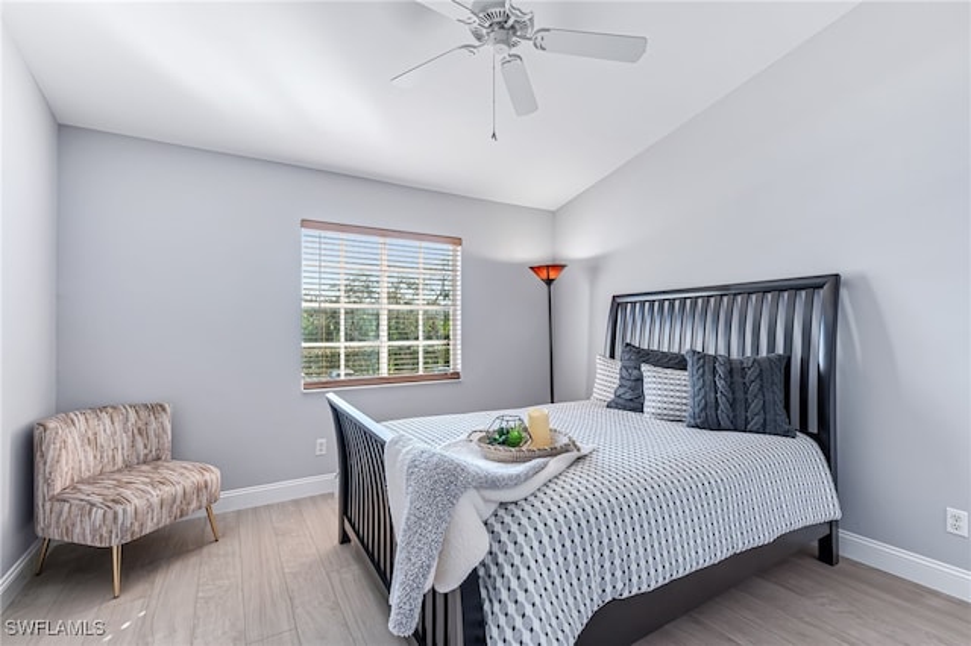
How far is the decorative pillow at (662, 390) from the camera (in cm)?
277.7
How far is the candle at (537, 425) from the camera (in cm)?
192.5
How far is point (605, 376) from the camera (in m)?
3.436
